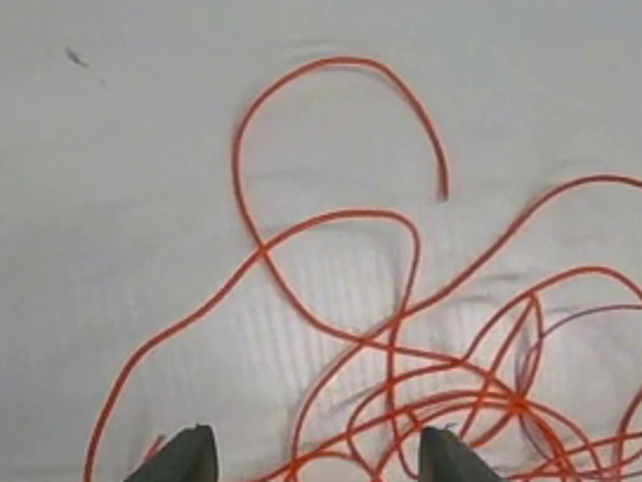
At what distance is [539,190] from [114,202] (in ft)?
0.448

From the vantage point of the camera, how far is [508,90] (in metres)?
0.311

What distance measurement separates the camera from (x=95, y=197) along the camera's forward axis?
0.285 meters

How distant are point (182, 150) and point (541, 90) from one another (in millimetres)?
119

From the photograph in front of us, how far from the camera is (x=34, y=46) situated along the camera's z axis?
0.289 m

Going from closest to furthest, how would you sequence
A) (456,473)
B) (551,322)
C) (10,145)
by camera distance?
(456,473)
(10,145)
(551,322)

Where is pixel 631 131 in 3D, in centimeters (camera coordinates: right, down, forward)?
(10.2, -3.6, 31.6)

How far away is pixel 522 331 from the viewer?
0.302 meters

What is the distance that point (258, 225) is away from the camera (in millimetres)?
292

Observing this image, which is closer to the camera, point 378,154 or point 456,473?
point 456,473

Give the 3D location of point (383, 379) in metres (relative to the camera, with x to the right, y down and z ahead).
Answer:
(0.018, 0.044, 0.293)

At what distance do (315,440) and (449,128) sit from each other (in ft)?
0.358

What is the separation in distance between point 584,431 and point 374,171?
0.109m

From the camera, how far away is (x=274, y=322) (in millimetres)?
289

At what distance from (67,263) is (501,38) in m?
0.157

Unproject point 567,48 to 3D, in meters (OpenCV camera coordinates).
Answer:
(0.080, -0.063, 0.316)

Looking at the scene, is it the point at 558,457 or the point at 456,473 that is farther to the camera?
the point at 558,457

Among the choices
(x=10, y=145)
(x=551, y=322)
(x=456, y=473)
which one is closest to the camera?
(x=456, y=473)

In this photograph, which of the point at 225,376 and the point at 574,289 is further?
the point at 574,289

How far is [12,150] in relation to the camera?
0.930 feet

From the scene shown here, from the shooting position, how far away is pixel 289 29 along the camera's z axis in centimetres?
30.2

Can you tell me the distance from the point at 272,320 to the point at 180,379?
34 mm

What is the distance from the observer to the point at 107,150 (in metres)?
0.288
